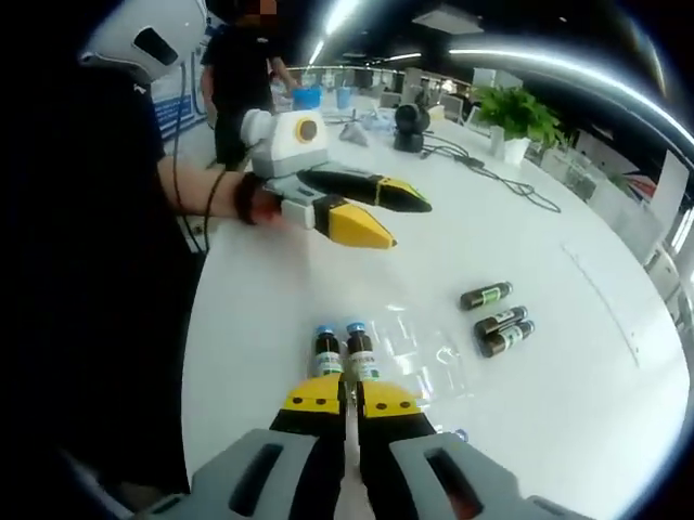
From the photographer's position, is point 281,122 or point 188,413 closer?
point 188,413

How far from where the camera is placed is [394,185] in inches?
7.88

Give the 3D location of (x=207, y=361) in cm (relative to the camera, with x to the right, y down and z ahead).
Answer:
(-13.0, 8.1, 15.2)

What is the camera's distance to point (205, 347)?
0.527 ft

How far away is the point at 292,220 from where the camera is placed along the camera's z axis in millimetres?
182

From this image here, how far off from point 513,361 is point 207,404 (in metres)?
0.26

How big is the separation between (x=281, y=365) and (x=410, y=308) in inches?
4.84

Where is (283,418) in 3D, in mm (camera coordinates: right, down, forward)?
(-27, 55, 66)

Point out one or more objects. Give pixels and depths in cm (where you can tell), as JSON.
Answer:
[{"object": "clear box", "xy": [435, 352]}, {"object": "potted plant", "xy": [518, 114], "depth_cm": 48.4}]

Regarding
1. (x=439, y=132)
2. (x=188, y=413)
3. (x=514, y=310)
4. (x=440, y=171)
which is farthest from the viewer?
(x=439, y=132)

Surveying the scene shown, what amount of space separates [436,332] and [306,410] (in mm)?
145

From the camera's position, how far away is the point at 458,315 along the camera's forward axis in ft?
0.66

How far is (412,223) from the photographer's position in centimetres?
30.1

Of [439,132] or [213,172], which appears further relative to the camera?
[439,132]

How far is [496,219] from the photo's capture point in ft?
1.10

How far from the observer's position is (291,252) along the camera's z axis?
24.8 centimetres

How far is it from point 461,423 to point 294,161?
265mm

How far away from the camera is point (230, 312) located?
18.9 cm
